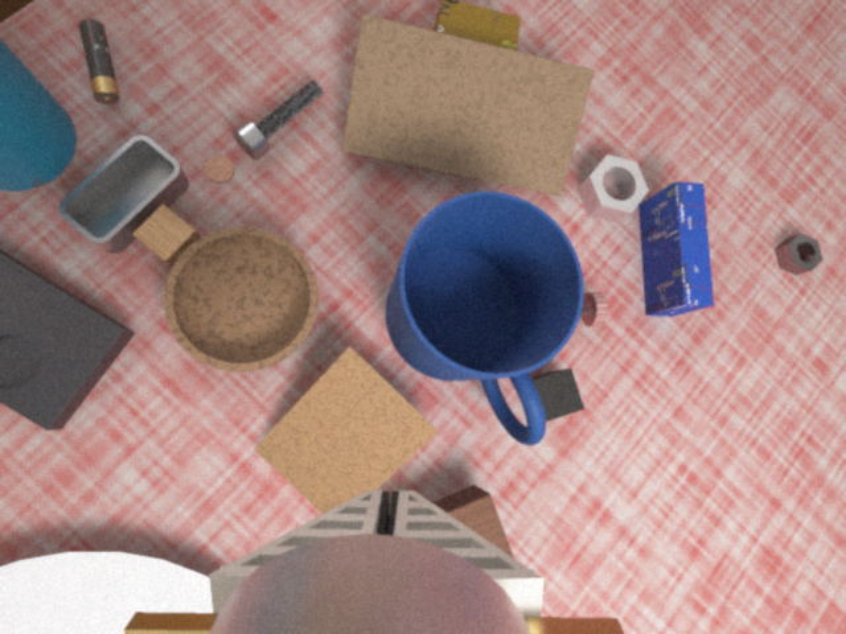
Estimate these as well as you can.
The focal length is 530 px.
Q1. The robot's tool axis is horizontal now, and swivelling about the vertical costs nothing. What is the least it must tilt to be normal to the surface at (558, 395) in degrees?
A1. Approx. 90°

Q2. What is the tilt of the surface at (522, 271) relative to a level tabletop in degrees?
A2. Approx. 88°

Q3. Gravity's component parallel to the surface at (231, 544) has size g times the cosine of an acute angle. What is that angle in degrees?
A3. Approx. 90°

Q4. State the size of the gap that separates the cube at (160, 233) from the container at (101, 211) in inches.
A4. Approx. 0.3 inches

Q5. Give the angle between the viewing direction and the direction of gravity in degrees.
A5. Approx. 13°

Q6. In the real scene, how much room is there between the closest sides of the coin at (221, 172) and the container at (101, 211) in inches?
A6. Approx. 0.4 inches

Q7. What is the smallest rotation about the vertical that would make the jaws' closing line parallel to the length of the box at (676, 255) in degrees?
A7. Approx. 90°

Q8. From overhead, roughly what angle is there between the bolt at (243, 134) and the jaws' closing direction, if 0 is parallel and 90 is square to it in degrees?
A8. Approx. 46°

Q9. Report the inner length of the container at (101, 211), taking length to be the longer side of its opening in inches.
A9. Approx. 2.4 inches

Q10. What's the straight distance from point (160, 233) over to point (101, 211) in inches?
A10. Approx. 2.0 inches

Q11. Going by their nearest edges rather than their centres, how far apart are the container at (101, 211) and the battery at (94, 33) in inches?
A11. Approx. 1.5 inches

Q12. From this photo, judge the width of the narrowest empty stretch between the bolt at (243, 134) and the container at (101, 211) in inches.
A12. Approx. 1.5 inches

